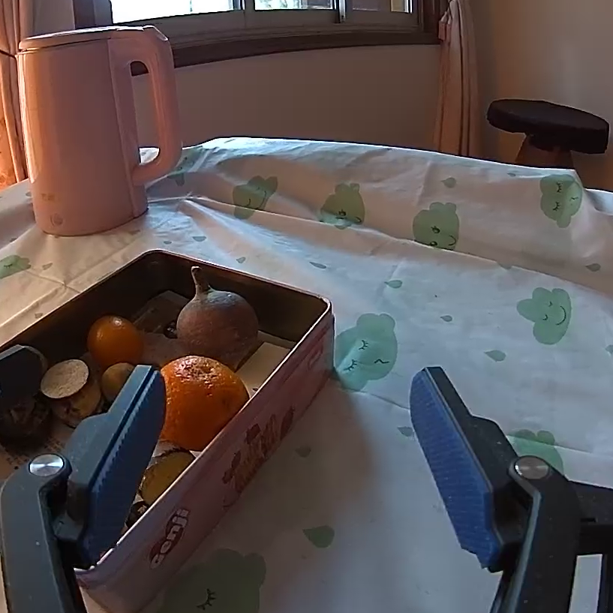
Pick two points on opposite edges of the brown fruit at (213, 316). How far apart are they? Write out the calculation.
Real size ≈ 4.7 cm
Opposite edges: (184, 306), (258, 333)
Apparent size = sqrt((258 - 184)^2 + (333 - 306)^2) = 79 px
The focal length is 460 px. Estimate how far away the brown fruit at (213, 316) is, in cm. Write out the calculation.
Depth = focal length * real size / apparent size = 460 * 4.7 / 79 = 27.4 cm
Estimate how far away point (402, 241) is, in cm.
39.6
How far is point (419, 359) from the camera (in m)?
0.275
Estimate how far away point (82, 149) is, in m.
0.432
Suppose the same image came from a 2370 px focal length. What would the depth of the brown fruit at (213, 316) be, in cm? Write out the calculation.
Depth = focal length * real size / apparent size = 2370 * 4.7 / 79 = 141.0 cm
